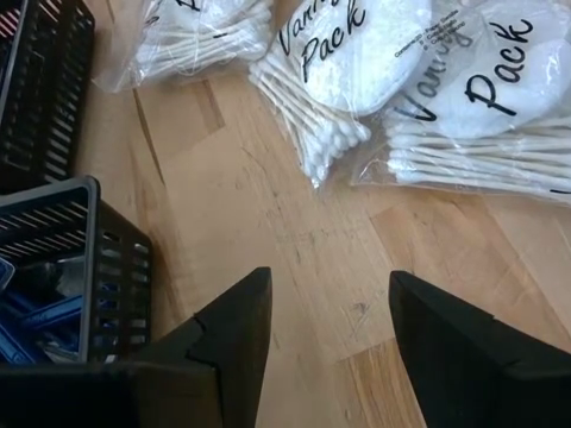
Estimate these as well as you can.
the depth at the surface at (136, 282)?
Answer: It's 17.2cm away.
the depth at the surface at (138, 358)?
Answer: It's 6.1cm away.
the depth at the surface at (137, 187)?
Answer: It's 21.2cm away.
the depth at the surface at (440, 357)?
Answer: It's 7.5cm away.
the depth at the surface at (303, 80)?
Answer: It's 16.3cm away.
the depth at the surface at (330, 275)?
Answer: It's 16.4cm away.
